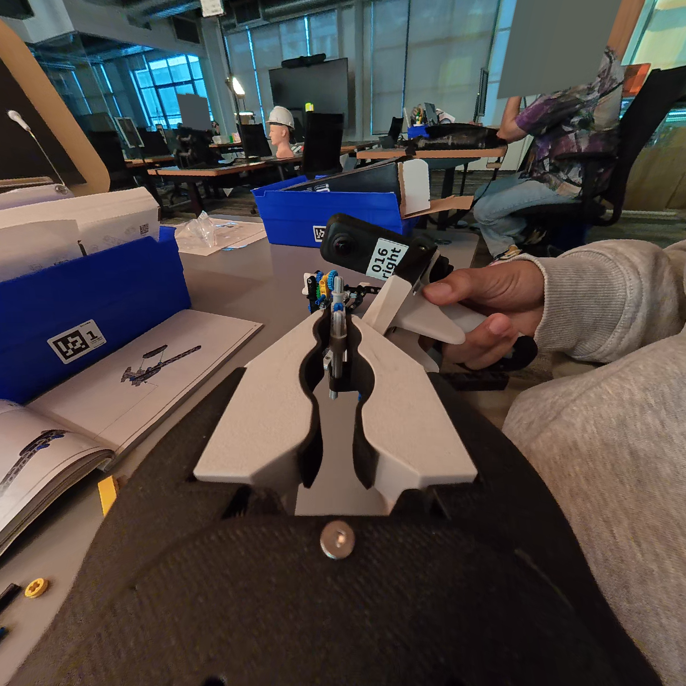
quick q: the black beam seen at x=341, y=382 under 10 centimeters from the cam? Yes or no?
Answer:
no
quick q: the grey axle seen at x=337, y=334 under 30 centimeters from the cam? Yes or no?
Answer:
yes
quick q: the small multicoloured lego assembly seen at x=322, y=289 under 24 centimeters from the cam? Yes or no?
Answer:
no
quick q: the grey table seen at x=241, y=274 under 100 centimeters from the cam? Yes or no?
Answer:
yes
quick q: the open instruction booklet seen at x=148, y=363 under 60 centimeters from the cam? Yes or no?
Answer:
yes
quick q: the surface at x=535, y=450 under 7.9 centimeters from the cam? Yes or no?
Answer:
no
